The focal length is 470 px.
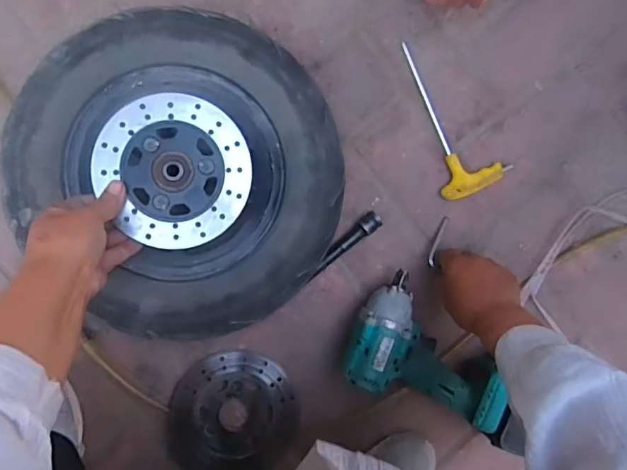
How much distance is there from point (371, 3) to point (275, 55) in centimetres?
17.4

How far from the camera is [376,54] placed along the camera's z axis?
58.0 centimetres

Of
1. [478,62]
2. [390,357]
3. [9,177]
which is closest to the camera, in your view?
[9,177]

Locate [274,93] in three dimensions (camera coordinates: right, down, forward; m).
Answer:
(-0.040, -0.149, 0.487)

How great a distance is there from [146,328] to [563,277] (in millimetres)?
527

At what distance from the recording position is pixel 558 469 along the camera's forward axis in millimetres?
324

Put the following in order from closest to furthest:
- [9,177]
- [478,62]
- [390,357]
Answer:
[9,177] → [390,357] → [478,62]

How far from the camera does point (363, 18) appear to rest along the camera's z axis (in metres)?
0.57

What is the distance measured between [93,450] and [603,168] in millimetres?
732

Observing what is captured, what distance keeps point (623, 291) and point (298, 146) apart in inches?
19.56

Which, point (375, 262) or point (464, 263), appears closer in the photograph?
point (464, 263)

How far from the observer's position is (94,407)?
0.56m

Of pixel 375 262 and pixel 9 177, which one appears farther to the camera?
pixel 375 262

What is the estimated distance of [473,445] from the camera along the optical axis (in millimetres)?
620

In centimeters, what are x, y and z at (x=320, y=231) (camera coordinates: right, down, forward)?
(0.8, -0.4, 50.1)

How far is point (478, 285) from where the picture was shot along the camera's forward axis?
48.5cm

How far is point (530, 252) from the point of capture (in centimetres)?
61.4

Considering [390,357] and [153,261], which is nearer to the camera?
[153,261]

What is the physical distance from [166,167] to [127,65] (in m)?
0.11

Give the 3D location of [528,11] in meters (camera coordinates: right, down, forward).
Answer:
(0.281, -0.293, 0.604)

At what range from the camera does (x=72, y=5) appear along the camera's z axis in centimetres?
54.3

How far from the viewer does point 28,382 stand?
296mm

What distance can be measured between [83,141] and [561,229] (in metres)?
0.59
